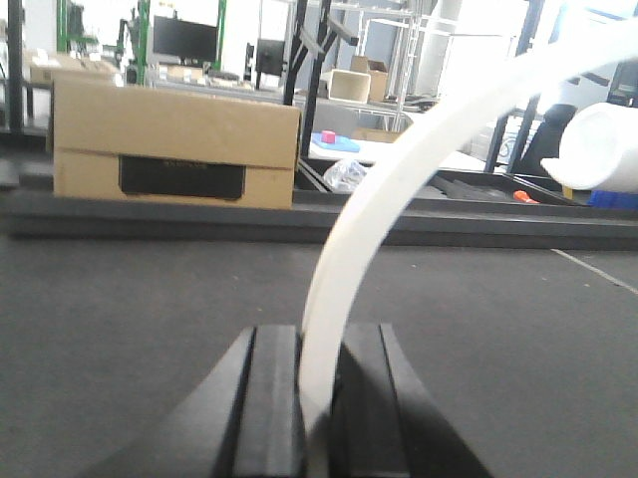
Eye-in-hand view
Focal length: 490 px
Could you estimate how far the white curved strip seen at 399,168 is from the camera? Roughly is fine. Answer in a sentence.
The z-distance from the camera to the white curved strip seen at 399,168 is 4 inches.
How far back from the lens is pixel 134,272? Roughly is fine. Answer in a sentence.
From the viewpoint of this photo, pixel 134,272 is 33 inches away.
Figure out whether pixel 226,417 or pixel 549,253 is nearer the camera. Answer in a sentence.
Comparing how far pixel 549,253 and pixel 226,417 are from the camera, the nearer is pixel 226,417.
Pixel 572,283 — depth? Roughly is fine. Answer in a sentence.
Pixel 572,283 lies at roughly 43 inches from the camera.
